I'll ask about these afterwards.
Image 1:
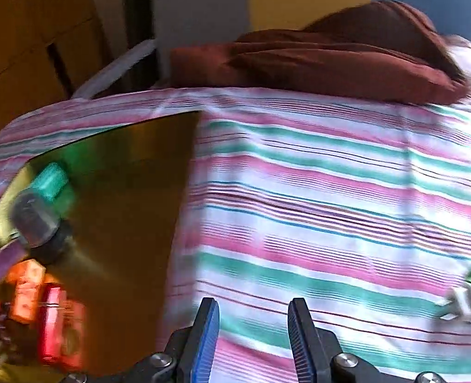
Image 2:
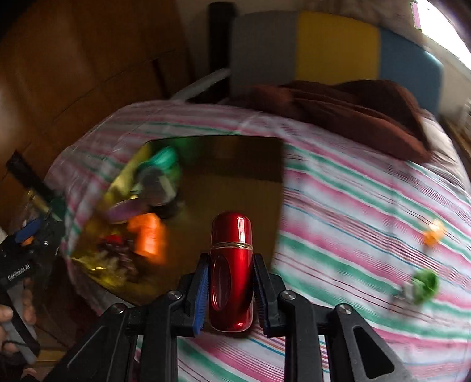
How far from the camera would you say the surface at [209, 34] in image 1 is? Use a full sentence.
The range from the camera to the surface at [209, 34] in image 1 is 87.7 cm.

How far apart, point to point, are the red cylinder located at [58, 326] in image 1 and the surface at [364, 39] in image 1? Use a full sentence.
A string stretched from the red cylinder located at [58, 326] in image 1 to the surface at [364, 39] in image 1 would measure 61.0 cm.

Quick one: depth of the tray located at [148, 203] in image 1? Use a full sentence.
The camera depth at the tray located at [148, 203] in image 1 is 28.0 cm.

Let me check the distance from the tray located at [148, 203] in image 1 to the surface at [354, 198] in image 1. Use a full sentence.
The surface at [354, 198] in image 1 lies at a distance from the tray located at [148, 203] in image 1 of about 20.1 cm.

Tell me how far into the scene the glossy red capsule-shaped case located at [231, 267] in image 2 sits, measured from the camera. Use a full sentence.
Seen from the camera, the glossy red capsule-shaped case located at [231, 267] in image 2 lies at a depth of 9.9 cm.

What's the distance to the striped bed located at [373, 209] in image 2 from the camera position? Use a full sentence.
The camera depth at the striped bed located at [373, 209] in image 2 is 24.8 cm.

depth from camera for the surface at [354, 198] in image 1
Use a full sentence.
From where the picture was taken, the surface at [354, 198] in image 1 is about 24.8 cm away.

